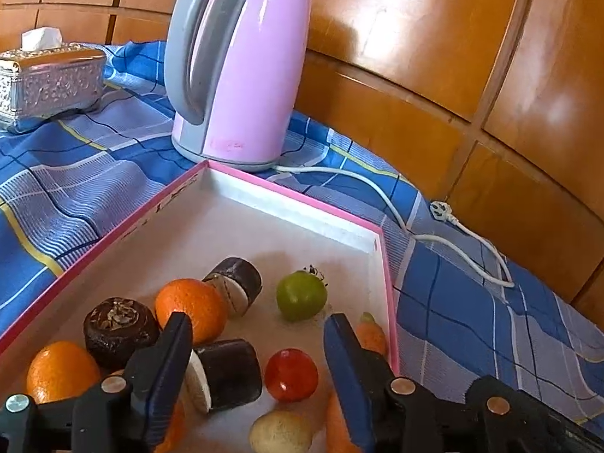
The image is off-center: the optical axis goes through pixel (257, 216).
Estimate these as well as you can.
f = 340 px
Determine the vector, in inches, from the camera's origin to the pale potato, with components along x right, y down, z forward. -> (0.4, 3.5, 5.0)
Please provide the camera-relative position of the pink electric kettle as an (x, y, z) triple in inches, using the convention x right, y down, z forward. -> (-0.7, -6.9, 12.4)
